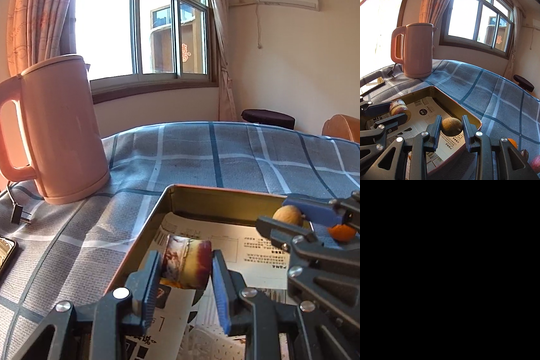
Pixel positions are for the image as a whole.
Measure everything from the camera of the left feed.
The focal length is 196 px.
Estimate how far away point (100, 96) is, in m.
0.922
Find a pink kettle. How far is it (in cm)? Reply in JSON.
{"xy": [53, 131], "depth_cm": 22.0}
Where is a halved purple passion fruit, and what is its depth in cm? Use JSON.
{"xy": [187, 262], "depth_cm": 10.7}
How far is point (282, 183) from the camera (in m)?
0.279
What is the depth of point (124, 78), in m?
1.067
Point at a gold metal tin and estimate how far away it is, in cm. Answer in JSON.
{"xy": [206, 195], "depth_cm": 20.9}
